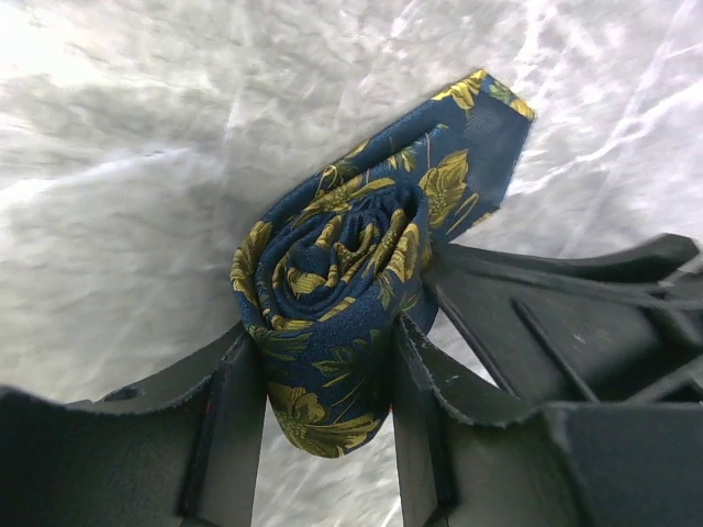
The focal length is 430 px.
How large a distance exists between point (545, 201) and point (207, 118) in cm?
19.4

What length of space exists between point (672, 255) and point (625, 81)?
13.1cm

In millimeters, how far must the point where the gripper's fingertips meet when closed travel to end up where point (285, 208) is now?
42

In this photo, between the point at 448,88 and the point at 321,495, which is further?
the point at 321,495

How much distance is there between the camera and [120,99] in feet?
0.410

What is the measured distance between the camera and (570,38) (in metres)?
0.221

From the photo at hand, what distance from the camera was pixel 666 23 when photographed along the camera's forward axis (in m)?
0.263

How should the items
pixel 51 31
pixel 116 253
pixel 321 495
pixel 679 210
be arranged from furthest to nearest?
pixel 679 210 → pixel 321 495 → pixel 116 253 → pixel 51 31

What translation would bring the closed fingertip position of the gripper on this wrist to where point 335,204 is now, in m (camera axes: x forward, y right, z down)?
(0.008, 0.001, -0.040)

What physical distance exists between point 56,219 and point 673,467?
14.8cm

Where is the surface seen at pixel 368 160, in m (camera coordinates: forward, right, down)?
(0.169, 0.007, -0.041)

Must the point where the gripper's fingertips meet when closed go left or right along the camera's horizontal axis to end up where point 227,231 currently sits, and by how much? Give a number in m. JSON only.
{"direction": "left", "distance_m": 0.038}

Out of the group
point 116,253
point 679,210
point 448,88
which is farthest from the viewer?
point 679,210

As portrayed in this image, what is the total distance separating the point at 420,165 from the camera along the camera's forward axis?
0.175 m

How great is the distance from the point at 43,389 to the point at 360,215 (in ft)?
0.386

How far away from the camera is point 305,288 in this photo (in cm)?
13.0

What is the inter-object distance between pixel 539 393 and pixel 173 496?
0.418 feet

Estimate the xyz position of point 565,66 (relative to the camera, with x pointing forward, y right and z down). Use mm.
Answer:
(225, 114, -106)

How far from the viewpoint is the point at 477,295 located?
0.523ft

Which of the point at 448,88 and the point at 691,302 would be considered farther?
the point at 448,88

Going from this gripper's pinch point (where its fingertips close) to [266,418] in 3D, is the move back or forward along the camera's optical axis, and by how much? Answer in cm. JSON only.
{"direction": "forward", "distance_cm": 3.8}

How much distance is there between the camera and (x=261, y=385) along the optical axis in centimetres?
12.5

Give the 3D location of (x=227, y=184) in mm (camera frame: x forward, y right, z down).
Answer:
(149, -42, -28)

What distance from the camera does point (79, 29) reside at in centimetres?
11.6

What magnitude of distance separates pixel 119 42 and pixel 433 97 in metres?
0.120

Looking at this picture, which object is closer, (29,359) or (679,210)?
(29,359)

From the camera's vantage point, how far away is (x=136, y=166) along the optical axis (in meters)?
0.132
